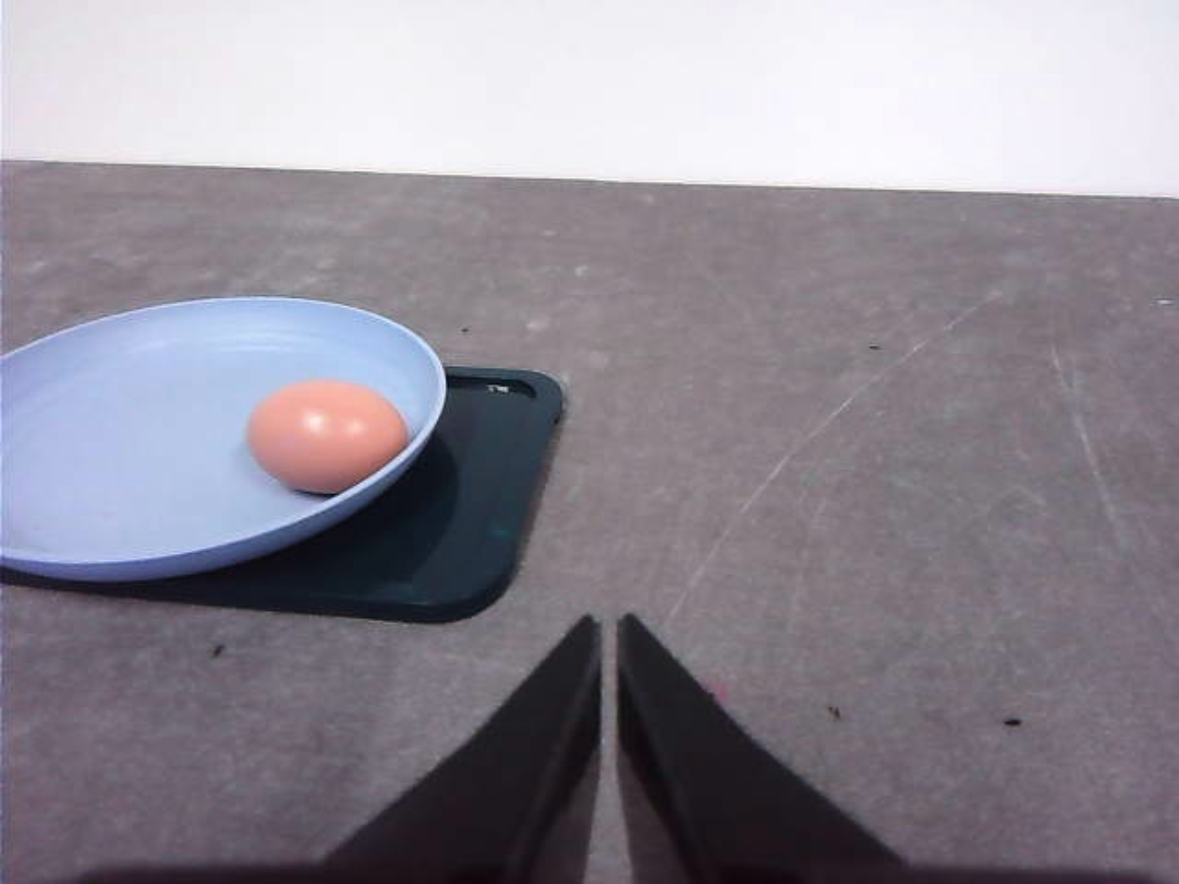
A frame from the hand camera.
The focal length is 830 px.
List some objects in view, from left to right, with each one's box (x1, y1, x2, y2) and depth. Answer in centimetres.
light blue plate: [0, 297, 446, 580]; 34.3 cm
black tray: [24, 366, 564, 622]; 30.7 cm
orange egg-shaped object: [247, 379, 409, 494]; 30.3 cm

